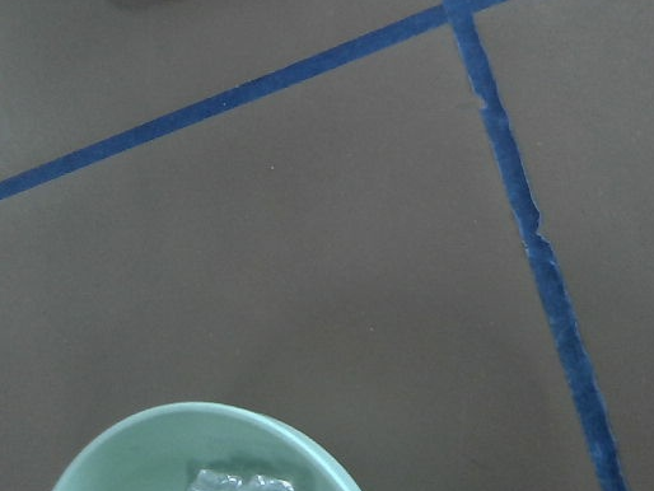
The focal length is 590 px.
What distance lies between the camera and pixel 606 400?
214 millimetres

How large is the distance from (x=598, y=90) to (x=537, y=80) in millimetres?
24

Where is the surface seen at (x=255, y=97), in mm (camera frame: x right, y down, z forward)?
(-34, -70, 278)

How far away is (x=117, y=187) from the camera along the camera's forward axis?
295mm

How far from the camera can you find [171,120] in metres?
0.291

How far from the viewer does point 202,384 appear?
0.867ft

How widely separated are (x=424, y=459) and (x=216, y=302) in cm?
11.3

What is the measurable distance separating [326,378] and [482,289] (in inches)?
2.94

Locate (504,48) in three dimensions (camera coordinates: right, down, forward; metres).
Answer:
(0.074, -0.082, 0.245)

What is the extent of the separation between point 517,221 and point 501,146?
0.032m

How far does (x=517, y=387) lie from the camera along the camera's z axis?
0.733 ft

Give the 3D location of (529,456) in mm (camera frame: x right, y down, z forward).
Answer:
(76, 79, 219)

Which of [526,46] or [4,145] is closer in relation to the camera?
[526,46]

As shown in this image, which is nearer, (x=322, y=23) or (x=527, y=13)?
(x=527, y=13)

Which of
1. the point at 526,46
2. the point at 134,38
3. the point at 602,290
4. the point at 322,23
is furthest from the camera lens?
the point at 134,38

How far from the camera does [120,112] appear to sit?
0.989 ft

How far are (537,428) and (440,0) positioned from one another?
0.182 metres

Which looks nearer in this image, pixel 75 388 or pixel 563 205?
pixel 563 205

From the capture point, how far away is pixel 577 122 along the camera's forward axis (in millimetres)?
231

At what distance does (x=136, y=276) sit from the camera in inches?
11.18

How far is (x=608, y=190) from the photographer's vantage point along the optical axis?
224 mm

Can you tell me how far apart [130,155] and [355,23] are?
12.7cm

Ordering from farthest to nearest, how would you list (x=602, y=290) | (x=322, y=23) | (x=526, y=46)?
(x=322, y=23)
(x=526, y=46)
(x=602, y=290)
